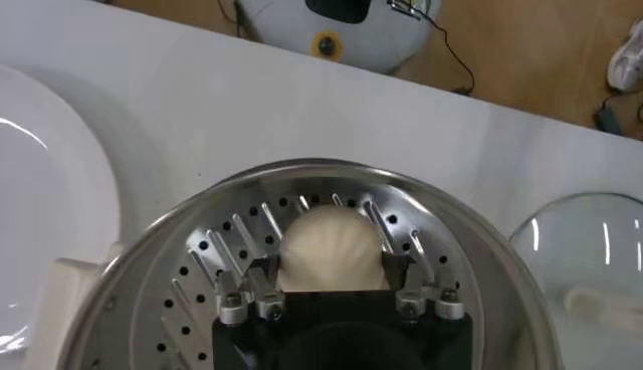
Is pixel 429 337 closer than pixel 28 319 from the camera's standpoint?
Yes

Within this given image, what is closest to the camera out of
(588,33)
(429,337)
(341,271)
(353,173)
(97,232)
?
(429,337)

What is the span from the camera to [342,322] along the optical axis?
13.4 centimetres

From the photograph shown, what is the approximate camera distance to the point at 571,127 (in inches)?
16.74

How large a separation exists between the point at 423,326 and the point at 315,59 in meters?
0.330

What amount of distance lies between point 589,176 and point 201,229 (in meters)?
0.480

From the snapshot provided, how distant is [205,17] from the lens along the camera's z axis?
0.986m

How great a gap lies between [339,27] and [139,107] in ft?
2.166

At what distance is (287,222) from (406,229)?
94 millimetres

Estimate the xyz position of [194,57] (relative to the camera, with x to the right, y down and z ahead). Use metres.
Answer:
(-0.148, -0.148, 0.376)

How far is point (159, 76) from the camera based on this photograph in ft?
1.228

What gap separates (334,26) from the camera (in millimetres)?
885

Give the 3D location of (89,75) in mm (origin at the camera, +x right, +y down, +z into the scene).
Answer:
(-261, -125, 367)

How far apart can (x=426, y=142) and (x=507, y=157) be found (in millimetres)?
109

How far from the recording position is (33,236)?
372 millimetres

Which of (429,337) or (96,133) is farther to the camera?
(96,133)

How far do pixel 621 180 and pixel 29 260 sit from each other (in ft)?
2.417

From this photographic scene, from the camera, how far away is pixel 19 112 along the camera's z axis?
350 millimetres

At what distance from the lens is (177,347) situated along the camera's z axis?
0.249 metres

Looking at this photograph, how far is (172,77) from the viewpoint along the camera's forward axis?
37.6 cm

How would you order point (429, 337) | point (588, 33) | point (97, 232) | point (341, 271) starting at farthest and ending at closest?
point (588, 33) > point (97, 232) > point (341, 271) > point (429, 337)

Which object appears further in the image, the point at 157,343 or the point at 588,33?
the point at 588,33

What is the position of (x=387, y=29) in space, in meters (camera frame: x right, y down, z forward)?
(0.170, -0.434, 0.906)
